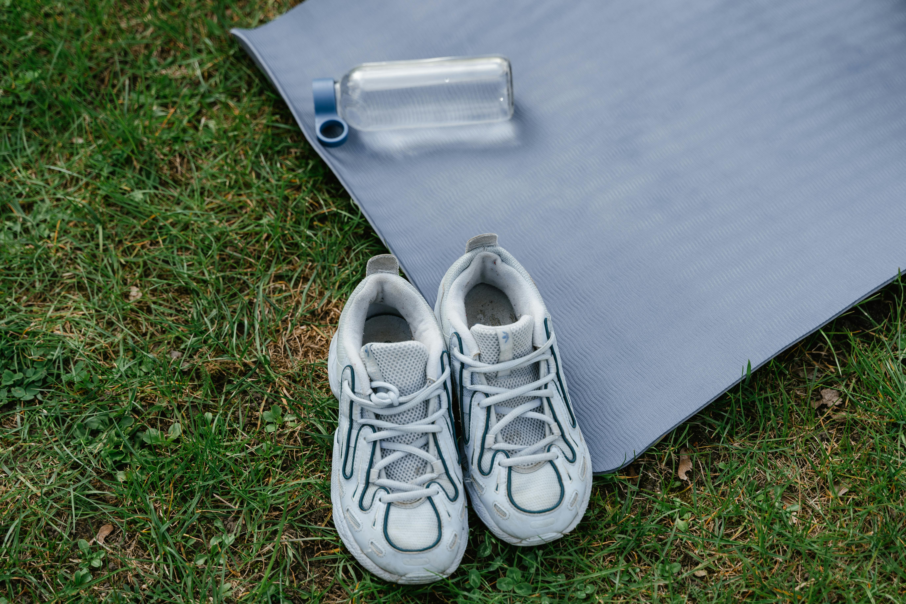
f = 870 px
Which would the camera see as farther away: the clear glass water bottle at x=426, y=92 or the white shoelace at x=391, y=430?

clear glass water bottle

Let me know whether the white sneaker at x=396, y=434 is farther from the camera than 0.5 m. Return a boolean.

true

